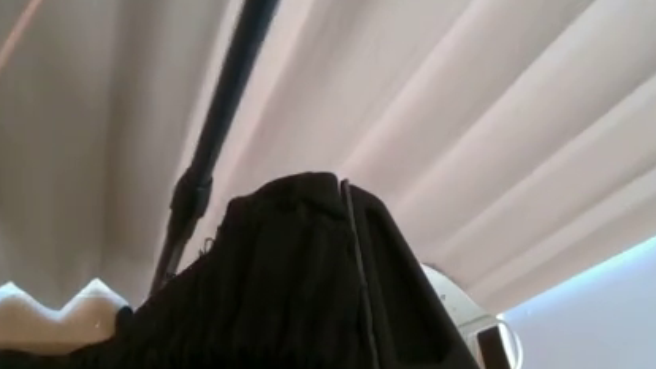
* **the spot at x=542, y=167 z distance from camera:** 81.8 cm
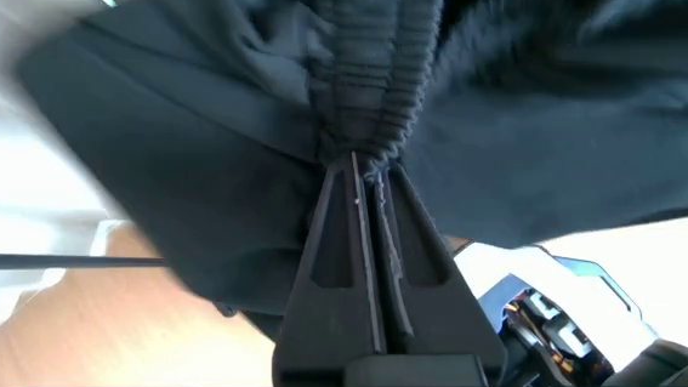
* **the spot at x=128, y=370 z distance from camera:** 113.2 cm
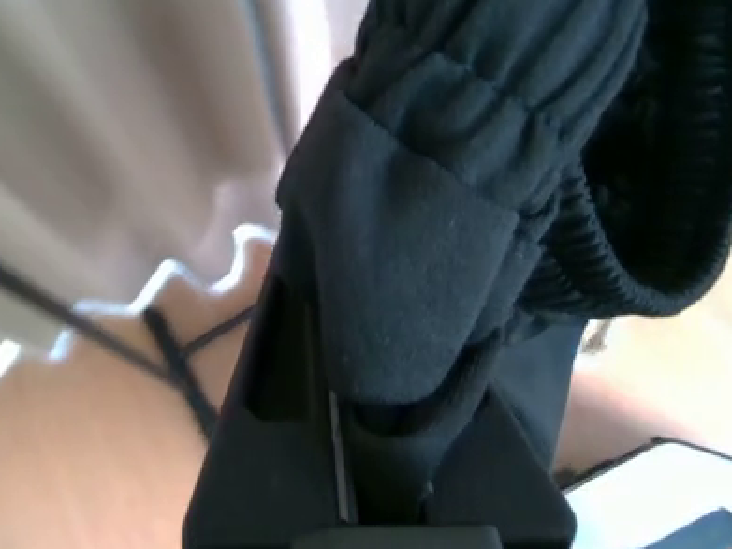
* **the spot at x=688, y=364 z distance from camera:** 119.5 cm
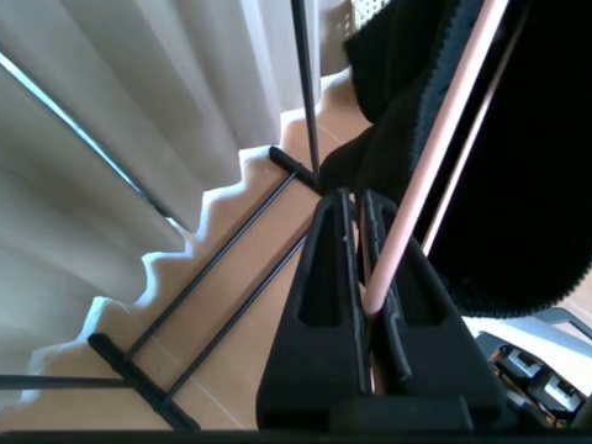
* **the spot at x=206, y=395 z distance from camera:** 107.2 cm
